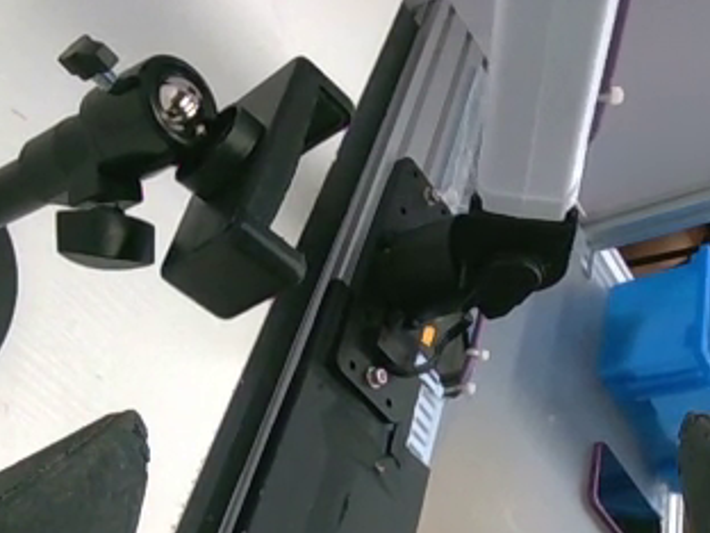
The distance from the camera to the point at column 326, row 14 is 634 millimeters.
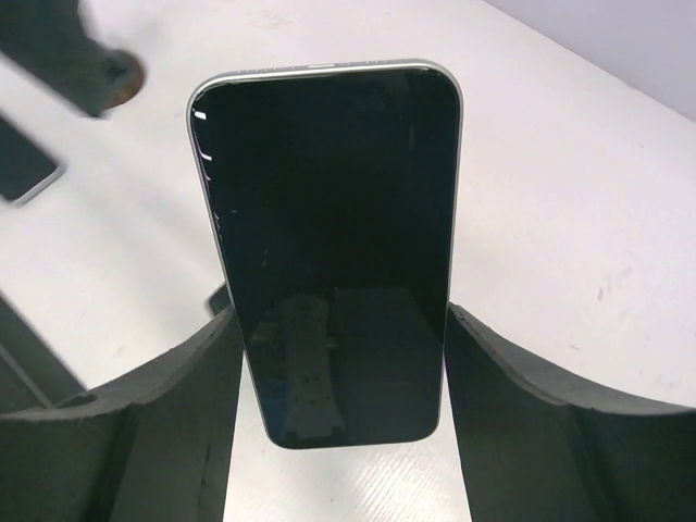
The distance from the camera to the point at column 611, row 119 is 535 millimeters.
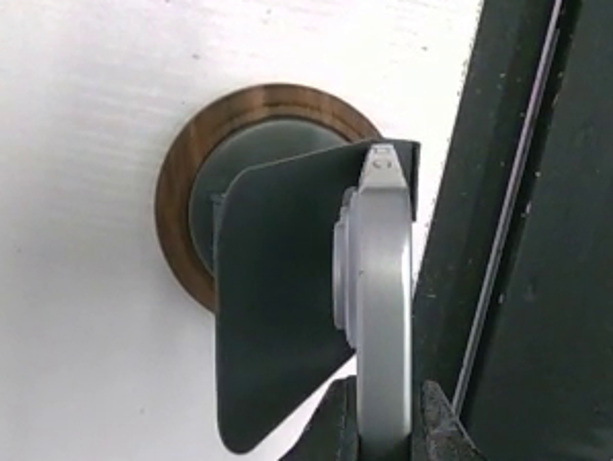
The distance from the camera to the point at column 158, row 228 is 300 millimeters.
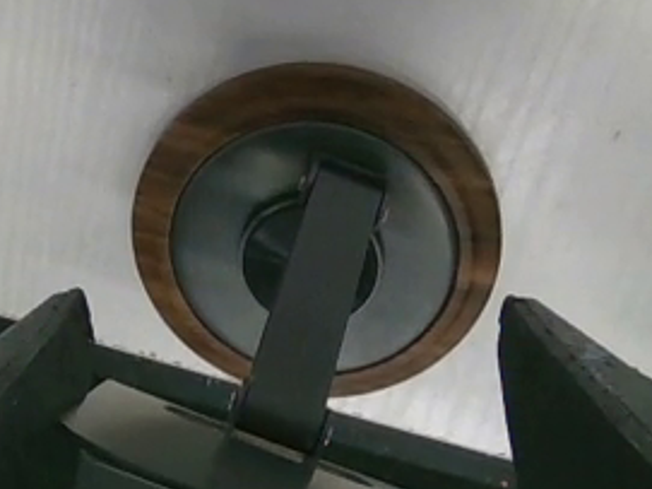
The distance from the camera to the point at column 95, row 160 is 241 millimeters.
